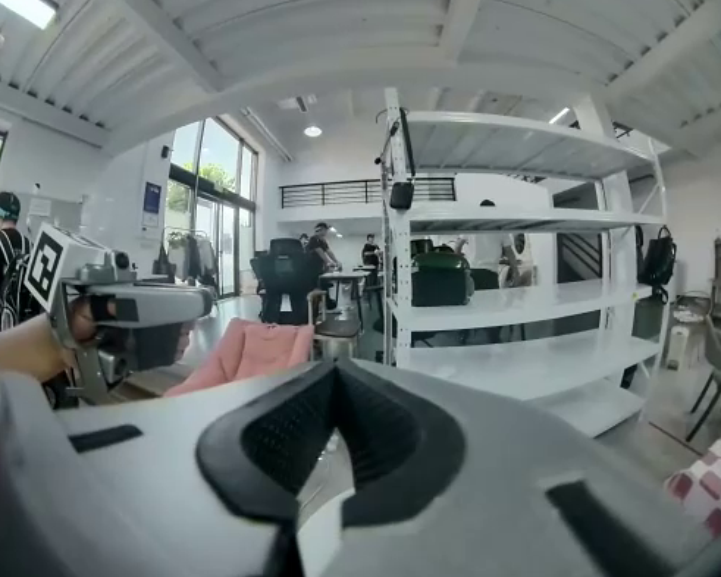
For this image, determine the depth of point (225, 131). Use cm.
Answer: 420.1 cm
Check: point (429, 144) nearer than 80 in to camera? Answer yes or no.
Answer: Yes
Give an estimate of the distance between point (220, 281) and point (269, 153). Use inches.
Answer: 178.1 in
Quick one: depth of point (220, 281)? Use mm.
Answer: 4698 mm
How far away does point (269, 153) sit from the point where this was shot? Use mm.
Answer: 6008 mm
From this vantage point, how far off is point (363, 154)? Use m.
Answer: 6.239 m
